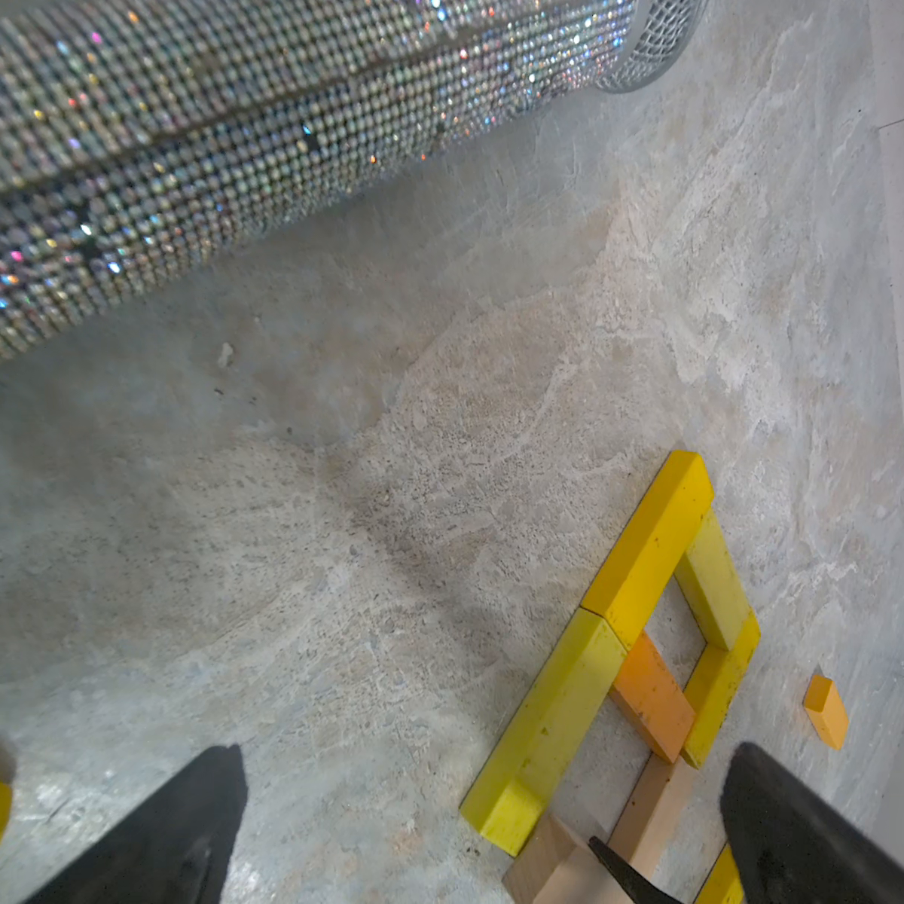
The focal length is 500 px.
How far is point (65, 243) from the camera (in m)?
0.074
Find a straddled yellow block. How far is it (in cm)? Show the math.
Location: (626, 588)
Edges: (607, 622), (702, 462)
Apparent size = √((702 - 607)² + (622 - 462)²) = 186 px
Physical size ≈ 8.6 cm
Distance from the camera = focal length × physical size / apparent size = 500 × 8.6 / 186 = 23.1 cm
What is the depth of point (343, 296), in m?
0.135
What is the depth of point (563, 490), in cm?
20.0
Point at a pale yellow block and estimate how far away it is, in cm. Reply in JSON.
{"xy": [707, 572], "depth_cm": 25.7}
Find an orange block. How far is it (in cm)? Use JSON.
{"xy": [646, 691], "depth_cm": 23.5}
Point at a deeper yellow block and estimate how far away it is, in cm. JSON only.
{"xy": [511, 792], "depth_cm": 18.4}
